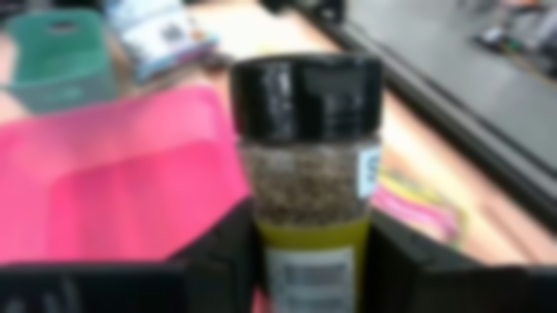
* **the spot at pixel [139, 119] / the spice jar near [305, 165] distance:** 25.5 centimetres
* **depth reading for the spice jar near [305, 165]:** 6.7 centimetres
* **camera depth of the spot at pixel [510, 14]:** 258.4 centimetres
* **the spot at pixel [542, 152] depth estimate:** 163.4 centimetres
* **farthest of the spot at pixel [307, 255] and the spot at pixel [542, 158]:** the spot at pixel [542, 158]
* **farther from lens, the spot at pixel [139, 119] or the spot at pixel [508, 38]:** the spot at pixel [508, 38]
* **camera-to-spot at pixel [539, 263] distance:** 26.0 centimetres
